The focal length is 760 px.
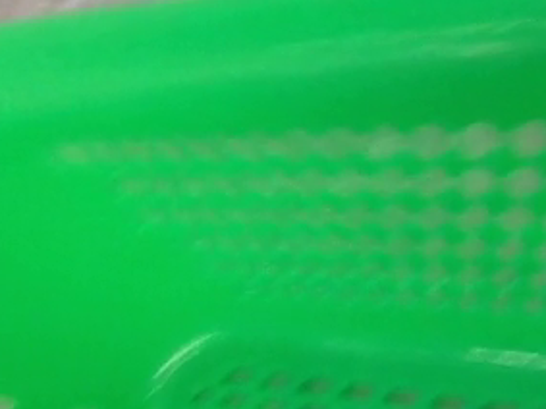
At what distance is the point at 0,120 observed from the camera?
13.8 cm

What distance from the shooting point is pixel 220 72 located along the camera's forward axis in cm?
11.1

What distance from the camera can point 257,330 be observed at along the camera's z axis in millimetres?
194

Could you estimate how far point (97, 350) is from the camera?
0.191 m

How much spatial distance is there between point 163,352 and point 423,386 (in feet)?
0.235

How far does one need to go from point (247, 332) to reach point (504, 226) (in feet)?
0.293

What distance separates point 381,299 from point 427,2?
0.080 m

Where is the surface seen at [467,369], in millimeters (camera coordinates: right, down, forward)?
(44, 37, 165)

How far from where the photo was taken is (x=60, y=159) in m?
0.144

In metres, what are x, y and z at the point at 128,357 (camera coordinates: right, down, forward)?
(-0.037, 0.040, 0.197)

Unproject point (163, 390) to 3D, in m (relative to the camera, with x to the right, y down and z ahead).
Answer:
(-0.029, 0.051, 0.206)

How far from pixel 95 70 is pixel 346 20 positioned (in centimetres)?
4.4

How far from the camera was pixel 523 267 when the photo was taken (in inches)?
5.27

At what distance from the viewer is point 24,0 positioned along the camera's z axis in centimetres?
30.9

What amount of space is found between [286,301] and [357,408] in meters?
0.031

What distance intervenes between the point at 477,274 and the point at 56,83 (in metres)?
0.082

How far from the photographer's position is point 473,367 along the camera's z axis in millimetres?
165

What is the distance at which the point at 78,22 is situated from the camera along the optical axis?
0.422ft
